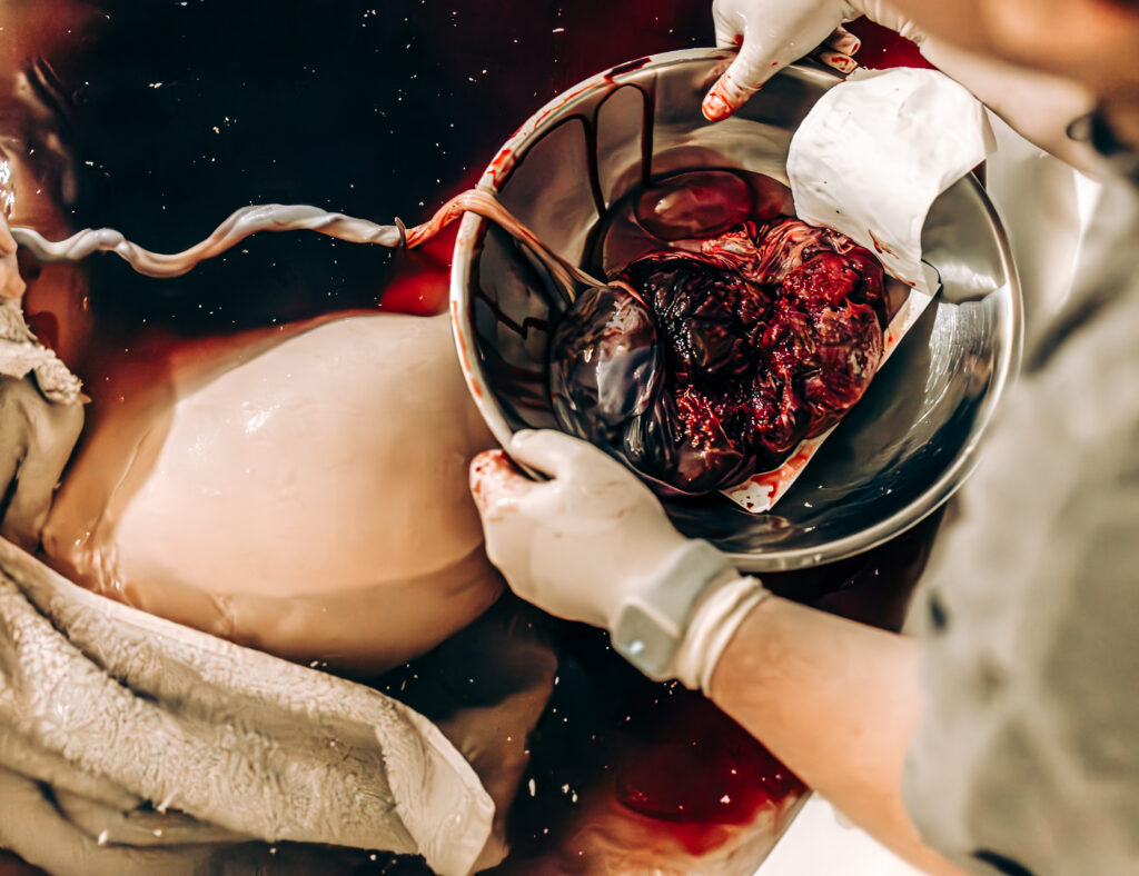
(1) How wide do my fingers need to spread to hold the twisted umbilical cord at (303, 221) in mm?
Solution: 13
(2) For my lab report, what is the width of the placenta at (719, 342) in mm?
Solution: 178
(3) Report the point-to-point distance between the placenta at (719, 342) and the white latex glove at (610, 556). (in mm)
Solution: 144
